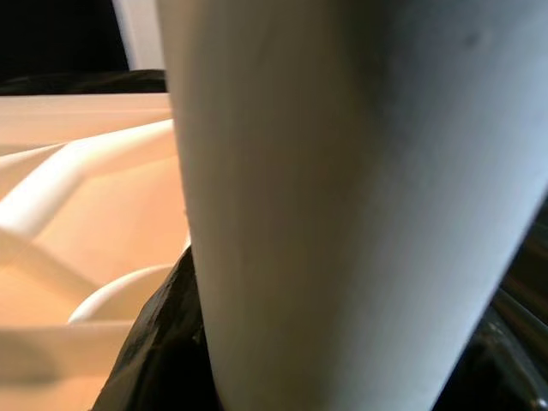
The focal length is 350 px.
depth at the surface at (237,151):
4.7 cm
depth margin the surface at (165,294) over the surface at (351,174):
2.2 cm
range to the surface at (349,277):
4.9 cm
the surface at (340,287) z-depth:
5.0 cm
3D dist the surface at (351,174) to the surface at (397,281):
1.8 cm
